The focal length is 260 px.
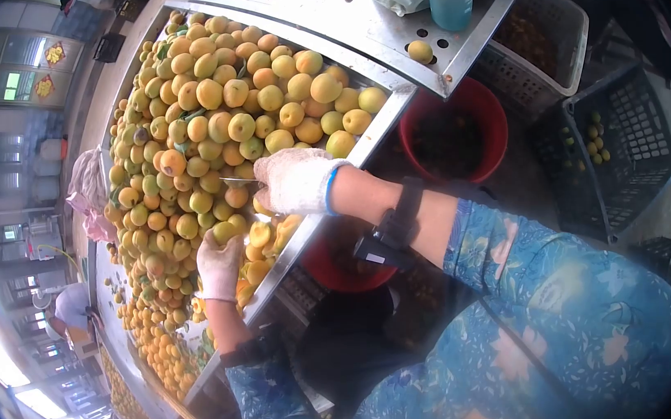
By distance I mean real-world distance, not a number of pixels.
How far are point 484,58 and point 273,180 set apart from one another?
0.58 m

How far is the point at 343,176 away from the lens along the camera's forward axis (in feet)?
0.81

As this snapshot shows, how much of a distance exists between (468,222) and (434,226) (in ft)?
0.11

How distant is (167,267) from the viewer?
0.49 metres

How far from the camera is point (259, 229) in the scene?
1.456 feet

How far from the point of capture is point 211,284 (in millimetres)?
316

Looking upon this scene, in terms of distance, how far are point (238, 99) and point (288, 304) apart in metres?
0.49

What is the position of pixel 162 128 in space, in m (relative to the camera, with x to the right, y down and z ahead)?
(-0.323, -0.150, 0.378)

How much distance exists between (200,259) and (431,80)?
0.42 metres

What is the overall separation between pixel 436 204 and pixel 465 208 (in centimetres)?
3.1

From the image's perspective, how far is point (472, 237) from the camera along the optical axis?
0.22 metres

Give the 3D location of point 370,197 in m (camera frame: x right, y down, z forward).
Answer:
(0.033, -0.011, 0.238)

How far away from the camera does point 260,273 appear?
0.44m

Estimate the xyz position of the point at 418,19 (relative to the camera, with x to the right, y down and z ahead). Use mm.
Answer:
(144, -325, 330)

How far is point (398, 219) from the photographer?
236 millimetres

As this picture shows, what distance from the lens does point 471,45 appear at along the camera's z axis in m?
0.27

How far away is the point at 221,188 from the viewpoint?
0.45 metres
